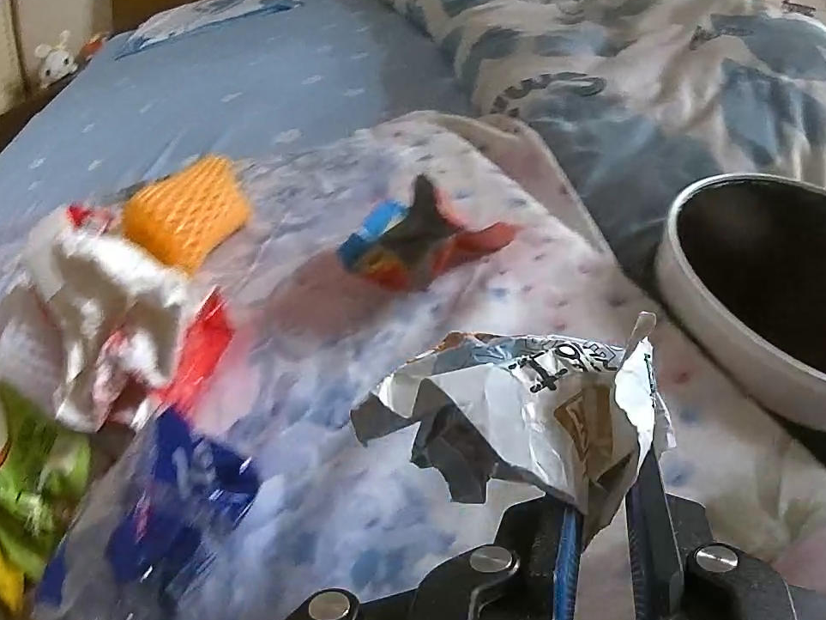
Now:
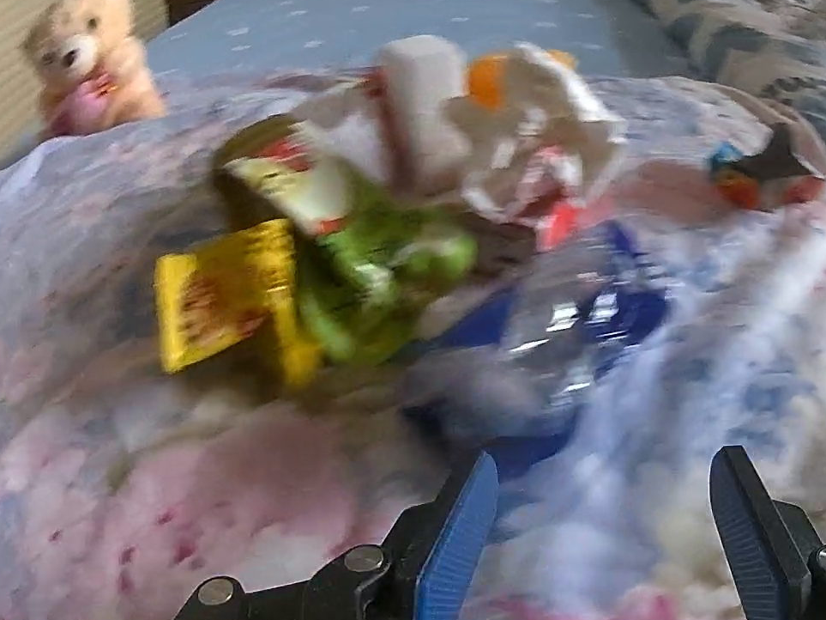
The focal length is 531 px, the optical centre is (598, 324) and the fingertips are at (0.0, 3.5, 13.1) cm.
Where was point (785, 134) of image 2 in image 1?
[430, 185]
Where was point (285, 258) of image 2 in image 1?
out of view
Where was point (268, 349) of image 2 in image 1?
out of view
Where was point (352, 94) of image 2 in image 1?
[15, 294]
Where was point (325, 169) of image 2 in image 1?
out of view
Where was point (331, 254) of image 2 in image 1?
out of view
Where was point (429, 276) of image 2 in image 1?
[65, 494]
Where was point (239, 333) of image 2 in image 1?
out of view
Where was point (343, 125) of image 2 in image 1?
[0, 342]
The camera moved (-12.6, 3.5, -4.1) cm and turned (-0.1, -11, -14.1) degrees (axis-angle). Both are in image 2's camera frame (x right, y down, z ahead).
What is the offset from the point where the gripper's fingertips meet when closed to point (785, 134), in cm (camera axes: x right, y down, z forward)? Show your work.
In image 1: (430, 185)
Lens distortion: too large to triangulate
Estimated depth ≈ 28.3 cm
Right of the camera ≈ 10.9 cm
Down from the camera ≈ -11.1 cm
From the fingertips = (right, down, depth) - fingertips = (10.9, -11.1, 28.3) - (0.0, 3.5, 13.1) = (10.9, -14.6, 15.2) cm
Between the fingers? no
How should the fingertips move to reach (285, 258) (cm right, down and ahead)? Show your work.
In image 1: out of view, so can't triangulate
Estimated depth ≈ 16.5 cm
Right of the camera ≈ -11.2 cm
Down from the camera ≈ -2.3 cm
From the fingertips = (right, down, depth) - fingertips = (-11.2, -2.3, 16.5) - (0.0, 3.5, 13.1) = (-11.2, -5.8, 3.4) cm
Between the fingers? no
